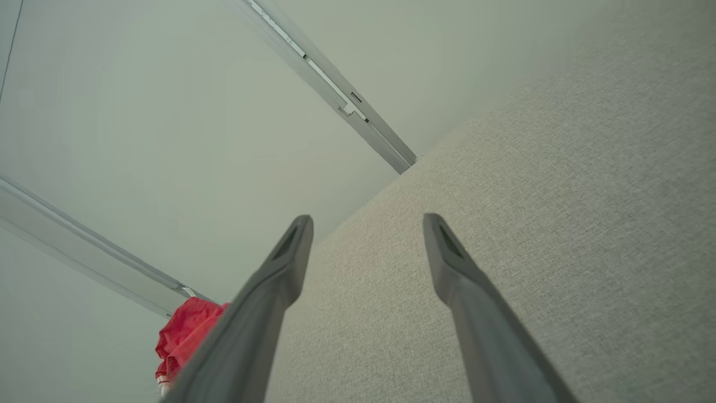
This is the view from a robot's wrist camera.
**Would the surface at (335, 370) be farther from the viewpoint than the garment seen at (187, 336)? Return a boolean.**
False

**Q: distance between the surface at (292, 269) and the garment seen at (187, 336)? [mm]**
604 mm.

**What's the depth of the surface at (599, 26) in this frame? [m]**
0.331 m.

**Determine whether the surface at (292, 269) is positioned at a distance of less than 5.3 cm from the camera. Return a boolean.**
False

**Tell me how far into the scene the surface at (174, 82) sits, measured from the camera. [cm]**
68.0 cm.

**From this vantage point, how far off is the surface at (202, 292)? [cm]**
105.7 cm.

